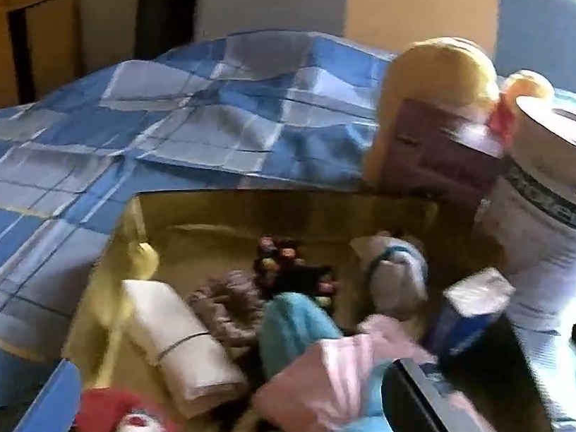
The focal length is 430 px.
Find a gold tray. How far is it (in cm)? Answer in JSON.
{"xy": [283, 200], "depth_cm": 37.8}
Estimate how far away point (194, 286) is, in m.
0.350
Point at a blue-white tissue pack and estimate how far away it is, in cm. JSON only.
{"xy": [466, 313], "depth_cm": 22.3}
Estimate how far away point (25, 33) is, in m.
1.033
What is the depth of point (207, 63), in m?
0.799
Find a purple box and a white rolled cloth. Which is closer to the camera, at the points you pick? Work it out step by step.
Purple box: at (438, 157), depth ≈ 33.9 cm
White rolled cloth: at (184, 348), depth ≈ 26.2 cm
Compare the depths: 26.2 < 33.9
Answer: white rolled cloth
